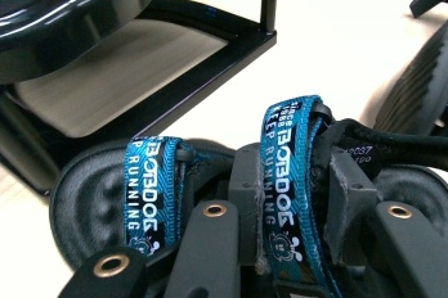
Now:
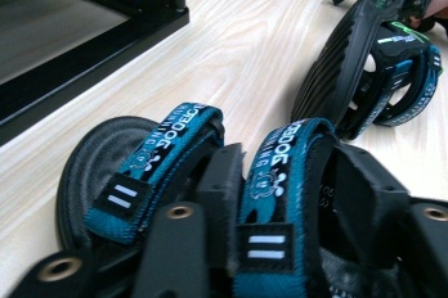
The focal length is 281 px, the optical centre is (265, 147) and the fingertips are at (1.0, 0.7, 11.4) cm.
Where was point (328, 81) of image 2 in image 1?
[415, 100]
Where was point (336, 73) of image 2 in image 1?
[423, 93]
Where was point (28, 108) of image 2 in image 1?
[160, 119]
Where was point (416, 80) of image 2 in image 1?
out of view
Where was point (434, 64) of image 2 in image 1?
out of view
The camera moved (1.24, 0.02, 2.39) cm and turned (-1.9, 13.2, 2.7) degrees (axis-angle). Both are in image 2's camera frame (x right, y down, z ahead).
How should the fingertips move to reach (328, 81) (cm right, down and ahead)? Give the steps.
Same point in image 1: (415, 100)
Lens distortion: small
Without the rotation = (415, 100) rotated by (1.9, -13.2, -2.7) degrees = (338, 90)
Disparity in x = 338 - 328 = 10 px
Pixels from centre = 338 - 265 = 73 px
Depth = (focal length * move right - pixels from centre * move ahead) / disparity = (281 * 1.24 - 73 * 2.39) / 10 = (348.44 - 174.47) / 10 = 173.97 / 10 = 17.4 cm
Right of the camera = (x - centre x) * depth / focal length = (328 - 265) * 17.4 / 281 = 3.9 cm
Down from the camera = (y - centre y) * depth / focal length = (81 - 147) * 17.4 / 281 = -4.1 cm
Offset = (right, down, depth) - fingertips = (3.9, -4.1, 17.4) - (1.0, 0.7, 11.4) = (2.9, -4.8, 6.0) cm
Between the fingers? no
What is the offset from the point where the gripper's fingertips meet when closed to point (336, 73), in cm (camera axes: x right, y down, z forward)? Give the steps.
Same point in image 1: (423, 93)
Lens distortion: small
Without the rotation = (423, 93) rotated by (1.9, -13.2, -2.7) degrees = (345, 83)
Disparity in y = 83 - 73 = 10 px
Pixels from centre = 83 - 147 = -64 px
Depth = (focal length * move down - pixels from centre * move ahead) / disparity = (281 * 0.02 - (-64) * 2.39) / 10 = (5.62 - (-152.96)) / 10 = 158.58 / 10 = 15.9 cm
Right of the camera = (x - centre x) * depth / focal length = (336 - 265) * 15.9 / 281 = 4.0 cm
Down from the camera = (y - centre y) * depth / focal length = (73 - 147) * 15.9 / 281 = -4.2 cm
Offset = (right, down, depth) - fingertips = (4.0, -4.2, 15.9) - (1.0, 0.7, 11.4) = (3.0, -4.9, 4.5) cm
Between the fingers? no
